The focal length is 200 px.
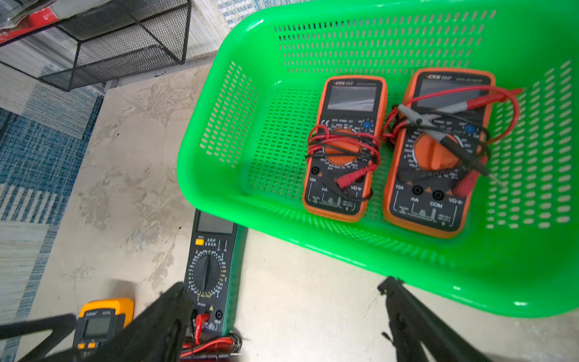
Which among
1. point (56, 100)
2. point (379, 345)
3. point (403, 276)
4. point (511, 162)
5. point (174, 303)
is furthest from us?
point (56, 100)

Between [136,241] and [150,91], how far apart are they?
1.080 feet

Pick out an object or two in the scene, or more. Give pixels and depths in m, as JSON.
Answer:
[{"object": "dark green multimeter", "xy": [211, 269], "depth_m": 0.285}, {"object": "green basket", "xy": [375, 250], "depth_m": 0.169}]

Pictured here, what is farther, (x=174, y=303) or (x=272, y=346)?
(x=272, y=346)

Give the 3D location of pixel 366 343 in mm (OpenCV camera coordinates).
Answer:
(90, 172, 228)

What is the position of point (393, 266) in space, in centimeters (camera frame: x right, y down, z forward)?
(8.5, 6.4, 16.0)

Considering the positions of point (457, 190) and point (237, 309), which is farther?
point (237, 309)

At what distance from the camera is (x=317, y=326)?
0.812ft

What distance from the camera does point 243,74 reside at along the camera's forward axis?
316mm

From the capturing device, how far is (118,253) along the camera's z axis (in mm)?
381

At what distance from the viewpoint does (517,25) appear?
0.638 ft

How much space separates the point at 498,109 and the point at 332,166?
189 mm

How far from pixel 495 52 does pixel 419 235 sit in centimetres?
20.1

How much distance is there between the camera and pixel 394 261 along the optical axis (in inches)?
6.35

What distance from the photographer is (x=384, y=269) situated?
161 millimetres

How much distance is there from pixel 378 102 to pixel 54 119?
0.733 m

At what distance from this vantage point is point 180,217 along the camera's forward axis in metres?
0.358

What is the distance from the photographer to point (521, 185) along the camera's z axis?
18.0 centimetres
